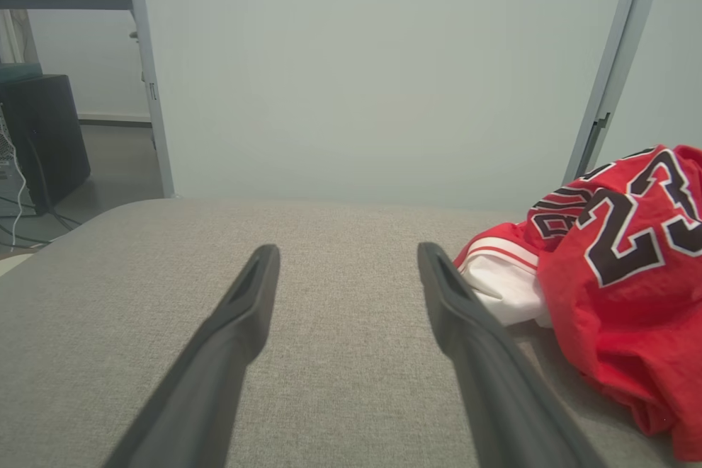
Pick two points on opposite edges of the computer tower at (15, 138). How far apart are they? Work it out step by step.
Real size ≈ 45.1 cm
Opposite edges: (2, 84), (34, 214)
Apparent size = √((34 - 2)² + (214 - 84)²) = 134 px
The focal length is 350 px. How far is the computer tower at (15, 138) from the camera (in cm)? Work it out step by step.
Distance = focal length × real size / apparent size = 350 × 45.1 / 134 = 117.8 cm
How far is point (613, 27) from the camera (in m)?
0.686
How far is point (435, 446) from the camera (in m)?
0.211
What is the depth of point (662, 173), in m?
0.218
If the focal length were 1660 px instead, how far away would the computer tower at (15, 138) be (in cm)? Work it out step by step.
Distance = focal length × real size / apparent size = 1660 × 45.1 / 134 = 558.7 cm
